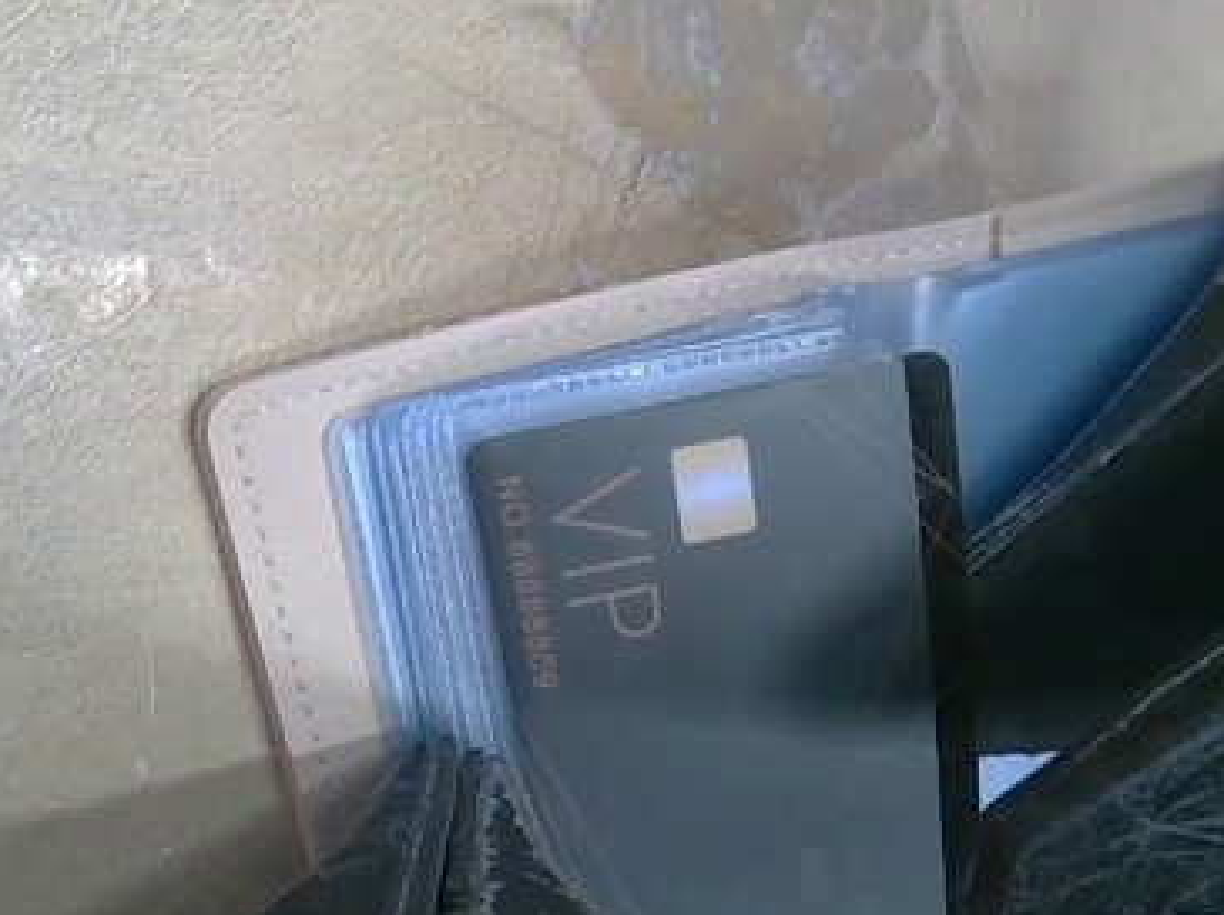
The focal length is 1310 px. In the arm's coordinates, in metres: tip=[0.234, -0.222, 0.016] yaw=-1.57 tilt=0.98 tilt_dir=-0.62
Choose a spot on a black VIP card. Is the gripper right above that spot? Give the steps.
Black VIP card: pixel (726, 578)
Spot straight below the gripper: (415, 767)
Offset right in the picture ≈ 0.026 m
Offset up in the picture ≈ 0.022 m
Picture right, in the arm's axes = (cos(yaw), sin(yaw)) = (cos(-1.57), sin(-1.57)) = (0.001, -1.000)
Picture up, in the arm's axes = (-sin(yaw), cos(yaw)) = (1.000, 0.001)
Move = offset right × picture right + offset up × picture up = 0.026 × (0.001, -1.000) + 0.022 × (1.000, 0.001) = (0.022, -0.026) m
Goal = tip + move = (0.234, -0.222) + (0.022, -0.026) = (0.256, -0.248) m
Distance to move = √(0.022² + (-0.026)²) = 0.034 m
Lined up (within 0.02 m)? 0.034 ≥ 0.02, so no
